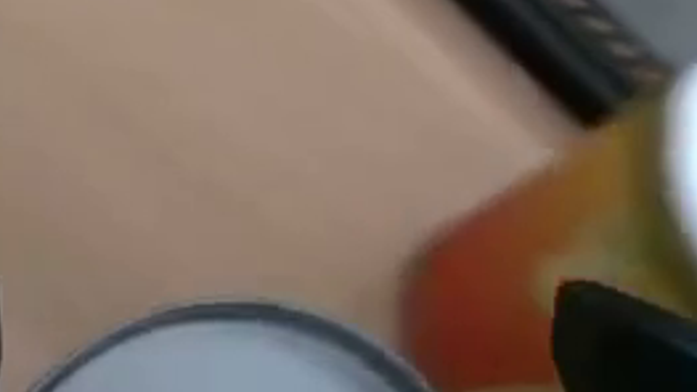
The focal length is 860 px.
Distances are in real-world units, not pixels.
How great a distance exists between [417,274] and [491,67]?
12.3 centimetres

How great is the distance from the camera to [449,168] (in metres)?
0.261

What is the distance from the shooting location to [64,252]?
0.657 ft

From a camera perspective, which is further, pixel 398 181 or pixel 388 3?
pixel 388 3

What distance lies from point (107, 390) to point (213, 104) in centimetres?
14.7

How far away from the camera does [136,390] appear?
9.7 centimetres

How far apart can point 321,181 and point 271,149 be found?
1.6cm

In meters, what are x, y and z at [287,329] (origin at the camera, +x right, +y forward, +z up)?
(-0.008, 0.107, -0.016)

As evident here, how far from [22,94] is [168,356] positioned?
0.135m

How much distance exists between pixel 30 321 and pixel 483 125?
0.490ft

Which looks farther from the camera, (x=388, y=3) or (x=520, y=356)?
(x=388, y=3)

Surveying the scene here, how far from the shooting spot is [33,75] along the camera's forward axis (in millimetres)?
214

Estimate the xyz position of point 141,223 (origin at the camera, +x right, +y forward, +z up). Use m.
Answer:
(-0.052, 0.212, -0.007)

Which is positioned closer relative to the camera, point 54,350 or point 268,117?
point 54,350

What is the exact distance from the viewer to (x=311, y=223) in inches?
9.17

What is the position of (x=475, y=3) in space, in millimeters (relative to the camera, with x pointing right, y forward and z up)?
(46, 331, 72)

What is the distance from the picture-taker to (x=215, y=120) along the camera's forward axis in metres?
0.233

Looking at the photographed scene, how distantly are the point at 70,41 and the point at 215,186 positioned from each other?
56 millimetres

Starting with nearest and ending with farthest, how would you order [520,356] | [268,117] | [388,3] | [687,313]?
[687,313], [520,356], [268,117], [388,3]

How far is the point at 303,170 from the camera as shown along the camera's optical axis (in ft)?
0.783

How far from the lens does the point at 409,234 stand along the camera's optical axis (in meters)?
0.245

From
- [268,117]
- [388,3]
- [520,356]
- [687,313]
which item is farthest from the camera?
[388,3]

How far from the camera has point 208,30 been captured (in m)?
0.244
